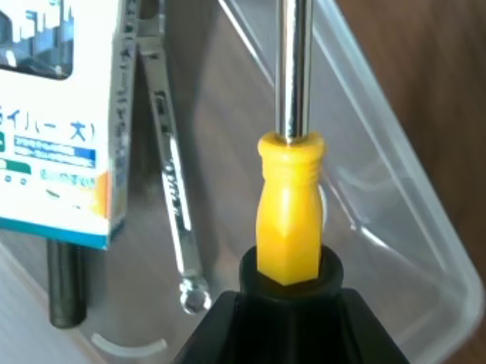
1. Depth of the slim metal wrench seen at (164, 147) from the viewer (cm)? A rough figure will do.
24 cm
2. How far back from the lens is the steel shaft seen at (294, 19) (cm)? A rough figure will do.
7 cm
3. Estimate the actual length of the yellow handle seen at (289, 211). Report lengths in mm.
26 mm
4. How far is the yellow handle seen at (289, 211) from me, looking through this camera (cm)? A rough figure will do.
8 cm
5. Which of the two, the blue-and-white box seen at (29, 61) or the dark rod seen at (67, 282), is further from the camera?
the dark rod
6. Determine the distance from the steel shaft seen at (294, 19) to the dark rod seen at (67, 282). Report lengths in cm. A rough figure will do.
20 cm
